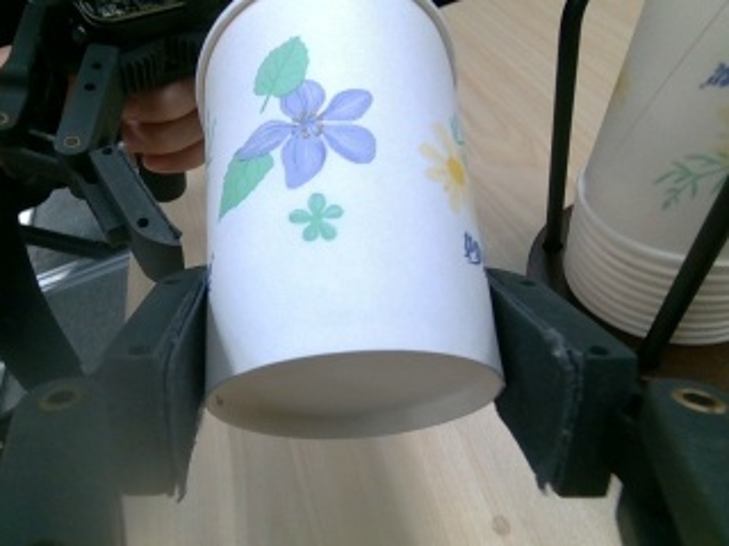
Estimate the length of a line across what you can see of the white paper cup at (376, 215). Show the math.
Real size ≈ 4.6 cm
Edge pixels: (207, 221), (471, 213)
Apparent size = sqrt((471 - 207)^2 + (221 - 213)^2) = 264 px
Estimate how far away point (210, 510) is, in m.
0.20
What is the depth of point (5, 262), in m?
0.41
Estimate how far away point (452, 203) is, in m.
0.08
